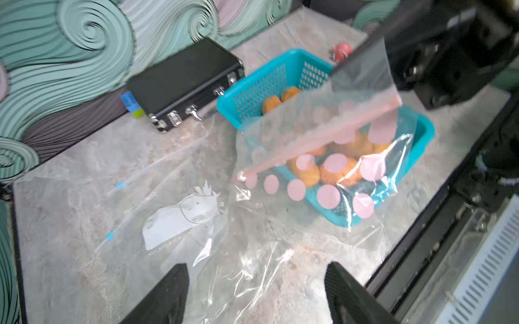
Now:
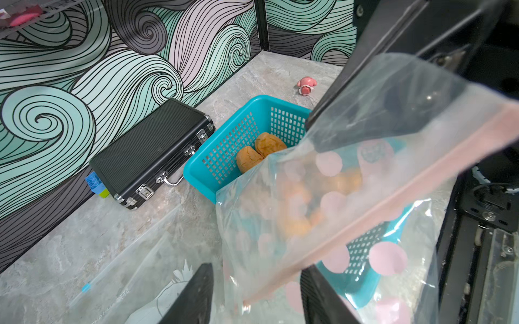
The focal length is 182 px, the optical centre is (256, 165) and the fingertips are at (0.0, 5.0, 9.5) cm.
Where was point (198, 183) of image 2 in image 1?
[228, 114]
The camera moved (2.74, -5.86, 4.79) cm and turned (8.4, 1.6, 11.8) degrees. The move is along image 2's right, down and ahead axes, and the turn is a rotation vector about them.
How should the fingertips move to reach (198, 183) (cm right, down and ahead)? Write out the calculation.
Same point in image 1: (228, 114)
Lens distortion: small, but non-square pixels can throw off triangulation
Estimated depth ≈ 33.8 cm
Right of the camera ≈ -10.7 cm
Down from the camera ≈ 3.2 cm
From the fingertips = (right, down, depth) - fingertips = (-10.7, 3.2, 33.8) - (0.0, 5.0, 9.5) = (-10.7, -1.8, 24.3) cm
Between the fingers? no
